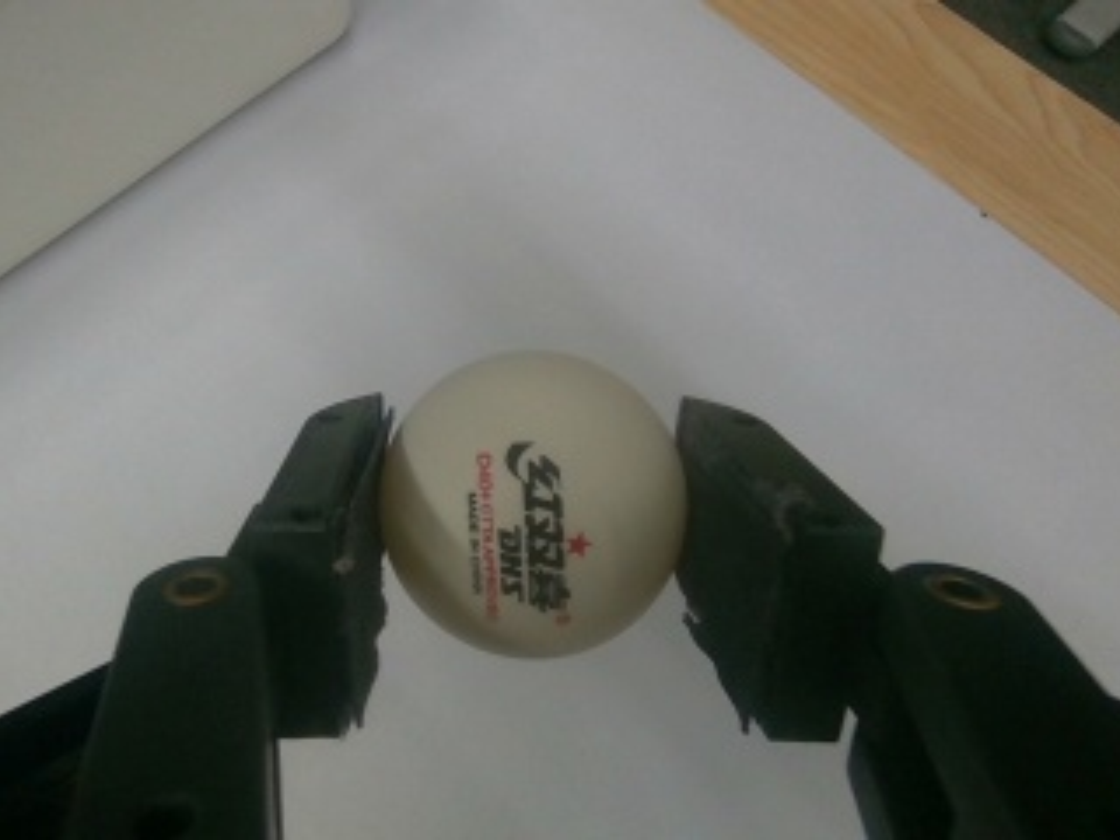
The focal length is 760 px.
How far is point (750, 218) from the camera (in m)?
0.28
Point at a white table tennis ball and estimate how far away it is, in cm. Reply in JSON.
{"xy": [533, 488], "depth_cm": 8.5}
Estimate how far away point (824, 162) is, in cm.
28.8
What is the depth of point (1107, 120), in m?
0.32
